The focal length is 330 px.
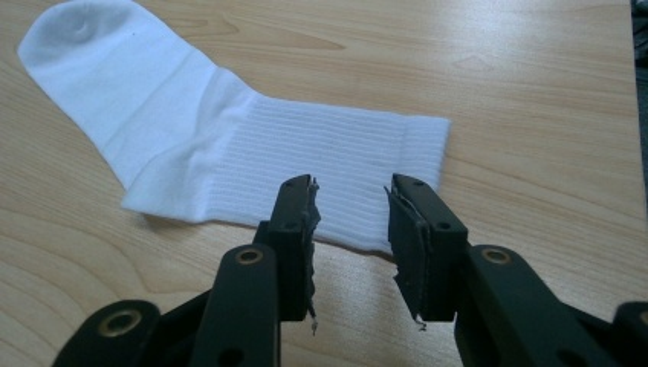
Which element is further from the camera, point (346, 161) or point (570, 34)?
point (570, 34)

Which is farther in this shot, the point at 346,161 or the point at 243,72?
the point at 243,72

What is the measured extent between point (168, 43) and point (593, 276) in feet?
0.852

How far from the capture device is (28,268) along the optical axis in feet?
0.507

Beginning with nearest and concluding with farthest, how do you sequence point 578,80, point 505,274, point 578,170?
point 505,274, point 578,170, point 578,80

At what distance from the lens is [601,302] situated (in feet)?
0.413

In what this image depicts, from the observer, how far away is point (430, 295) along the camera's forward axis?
75mm

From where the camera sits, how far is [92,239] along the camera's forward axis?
158mm

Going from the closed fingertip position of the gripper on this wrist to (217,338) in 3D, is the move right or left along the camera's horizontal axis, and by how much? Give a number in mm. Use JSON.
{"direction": "left", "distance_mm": 25}

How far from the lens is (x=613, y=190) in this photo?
14.5cm

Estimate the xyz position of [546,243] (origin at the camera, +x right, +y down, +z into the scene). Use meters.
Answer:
(0.093, 0.025, 0.138)

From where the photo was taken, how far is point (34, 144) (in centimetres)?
18.8

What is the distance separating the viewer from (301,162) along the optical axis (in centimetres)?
16.2

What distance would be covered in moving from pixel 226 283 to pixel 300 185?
0.038 metres

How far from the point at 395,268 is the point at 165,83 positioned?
17.0cm

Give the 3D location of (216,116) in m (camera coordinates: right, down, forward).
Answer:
(-0.059, -0.037, 0.183)

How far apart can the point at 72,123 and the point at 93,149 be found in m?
0.028

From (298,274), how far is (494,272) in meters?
0.041

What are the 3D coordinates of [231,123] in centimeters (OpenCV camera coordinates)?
(-5.0, -3.2, 18.0)

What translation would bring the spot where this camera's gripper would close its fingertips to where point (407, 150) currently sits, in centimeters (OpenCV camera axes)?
(3.1, -2.2, 4.4)

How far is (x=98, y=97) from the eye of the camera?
0.655ft

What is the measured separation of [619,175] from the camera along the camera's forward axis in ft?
0.485

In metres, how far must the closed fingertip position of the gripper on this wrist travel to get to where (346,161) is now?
0.050

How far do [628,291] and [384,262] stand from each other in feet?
0.305

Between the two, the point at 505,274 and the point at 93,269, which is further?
the point at 93,269

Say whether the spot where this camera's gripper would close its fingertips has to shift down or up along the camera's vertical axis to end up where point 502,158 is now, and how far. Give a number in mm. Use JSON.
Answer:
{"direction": "up", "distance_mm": 18}

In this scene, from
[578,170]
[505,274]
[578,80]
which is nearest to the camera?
[505,274]
